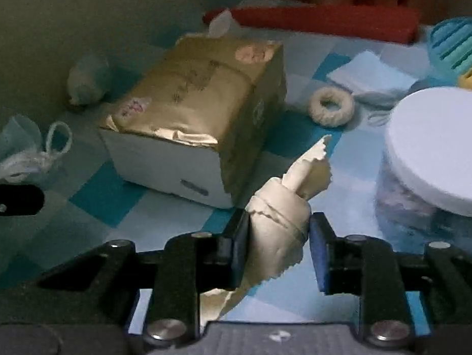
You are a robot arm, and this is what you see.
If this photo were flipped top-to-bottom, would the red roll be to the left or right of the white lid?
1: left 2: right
1
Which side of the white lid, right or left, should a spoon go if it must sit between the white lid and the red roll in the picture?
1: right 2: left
2
